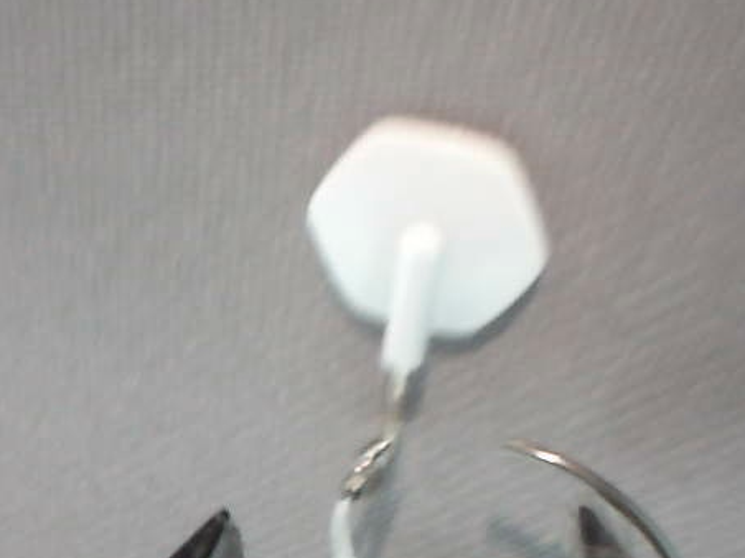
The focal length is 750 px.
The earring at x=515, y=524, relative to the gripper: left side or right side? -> Right.
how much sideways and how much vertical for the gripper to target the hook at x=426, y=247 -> Right 0.1 cm, up 3.0 cm.
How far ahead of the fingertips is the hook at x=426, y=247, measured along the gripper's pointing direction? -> 1.7 cm.
